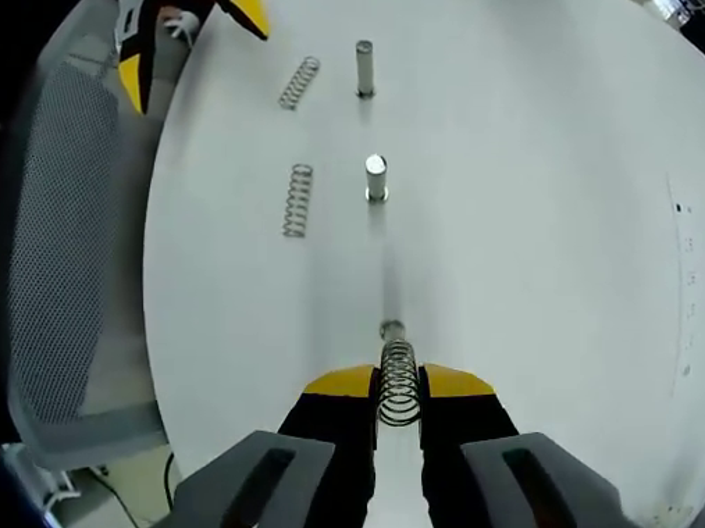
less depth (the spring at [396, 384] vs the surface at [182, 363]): The spring at [396, 384]
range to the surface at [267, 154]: 21.8cm
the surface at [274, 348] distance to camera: 20.6cm
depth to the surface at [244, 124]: 22.3cm
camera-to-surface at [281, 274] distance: 20.9cm
